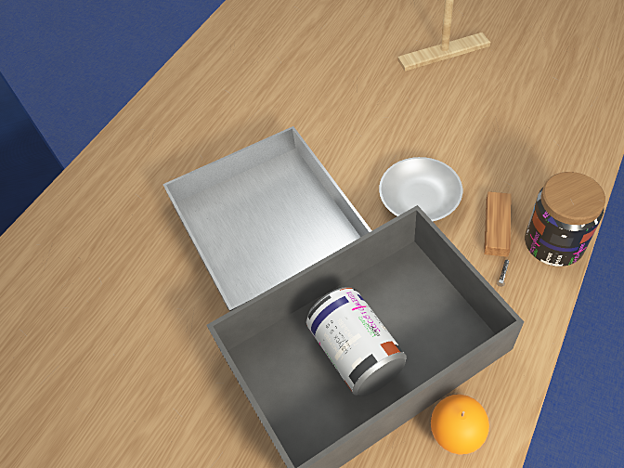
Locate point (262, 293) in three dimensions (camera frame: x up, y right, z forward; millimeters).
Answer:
(-71, -58, 732)

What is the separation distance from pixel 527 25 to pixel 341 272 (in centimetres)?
61.5

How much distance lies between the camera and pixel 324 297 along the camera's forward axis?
71.9 centimetres

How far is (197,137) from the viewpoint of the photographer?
991mm

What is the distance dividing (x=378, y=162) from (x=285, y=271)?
0.231m

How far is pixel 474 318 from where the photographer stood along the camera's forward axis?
2.505 feet

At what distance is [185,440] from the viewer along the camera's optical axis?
2.358 ft

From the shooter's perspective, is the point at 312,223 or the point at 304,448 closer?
the point at 304,448

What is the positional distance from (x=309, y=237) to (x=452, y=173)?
22.5cm

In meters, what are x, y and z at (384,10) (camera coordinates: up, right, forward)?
(0.412, 0.135, 1.132)

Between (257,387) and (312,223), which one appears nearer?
(257,387)

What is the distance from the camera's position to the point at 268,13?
115.7 centimetres

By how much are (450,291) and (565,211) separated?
17.5 centimetres

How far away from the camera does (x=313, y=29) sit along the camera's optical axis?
1119mm

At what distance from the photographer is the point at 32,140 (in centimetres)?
128.1

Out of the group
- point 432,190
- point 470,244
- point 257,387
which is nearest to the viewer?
point 257,387

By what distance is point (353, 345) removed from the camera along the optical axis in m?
0.683
